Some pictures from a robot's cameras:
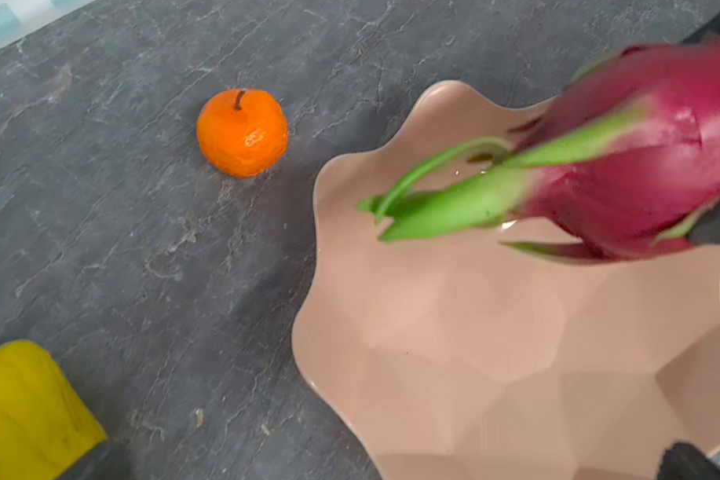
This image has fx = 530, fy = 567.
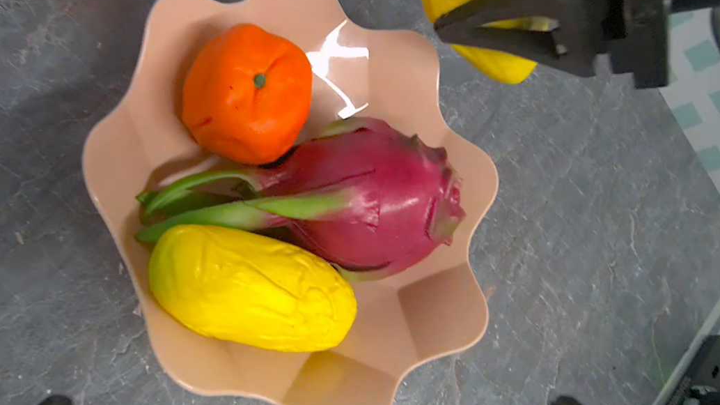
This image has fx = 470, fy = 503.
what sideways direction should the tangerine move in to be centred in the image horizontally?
right
